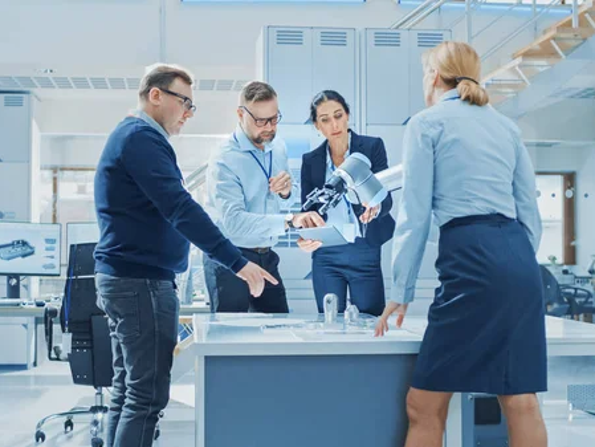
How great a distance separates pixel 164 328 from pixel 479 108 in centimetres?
105

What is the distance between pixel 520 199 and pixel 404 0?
5.18 metres

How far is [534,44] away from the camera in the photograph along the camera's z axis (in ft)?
18.1

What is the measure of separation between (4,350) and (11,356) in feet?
0.27

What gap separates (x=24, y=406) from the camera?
5.03m

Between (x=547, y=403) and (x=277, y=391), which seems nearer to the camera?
(x=277, y=391)

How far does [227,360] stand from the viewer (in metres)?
1.77

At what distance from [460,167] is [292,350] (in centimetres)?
59

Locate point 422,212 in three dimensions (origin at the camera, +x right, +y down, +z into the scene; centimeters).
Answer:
(30, -3, 180)

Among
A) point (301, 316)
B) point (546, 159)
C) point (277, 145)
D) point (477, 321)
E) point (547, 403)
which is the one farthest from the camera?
point (546, 159)

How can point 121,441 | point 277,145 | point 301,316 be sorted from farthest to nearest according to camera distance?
1. point 277,145
2. point 301,316
3. point 121,441

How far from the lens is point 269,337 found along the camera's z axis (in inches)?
73.6

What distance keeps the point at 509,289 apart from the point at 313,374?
1.65 feet

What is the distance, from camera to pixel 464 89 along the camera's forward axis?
1.84m

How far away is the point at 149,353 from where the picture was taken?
2.09 m

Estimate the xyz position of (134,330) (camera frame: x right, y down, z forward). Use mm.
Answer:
(-456, 300, 2085)

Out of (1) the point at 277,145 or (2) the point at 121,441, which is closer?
(2) the point at 121,441

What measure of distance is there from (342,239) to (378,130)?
2.05 metres

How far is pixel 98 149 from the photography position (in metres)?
10.8

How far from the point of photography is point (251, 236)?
2.78 meters

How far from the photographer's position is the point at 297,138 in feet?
14.8

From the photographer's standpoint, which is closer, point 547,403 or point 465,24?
point 547,403

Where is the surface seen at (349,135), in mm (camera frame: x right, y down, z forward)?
(205, -347, 2967)
